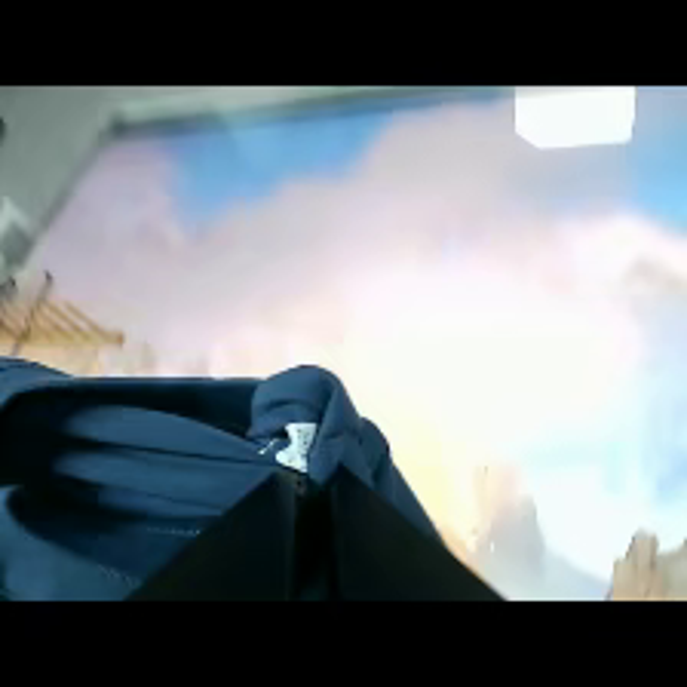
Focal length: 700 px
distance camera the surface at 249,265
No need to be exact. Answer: 0.89 m
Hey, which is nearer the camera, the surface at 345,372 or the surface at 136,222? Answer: the surface at 345,372
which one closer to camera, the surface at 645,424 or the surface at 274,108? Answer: the surface at 645,424
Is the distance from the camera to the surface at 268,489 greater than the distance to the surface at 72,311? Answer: no
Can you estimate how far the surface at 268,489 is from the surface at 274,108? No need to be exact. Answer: 0.97 m
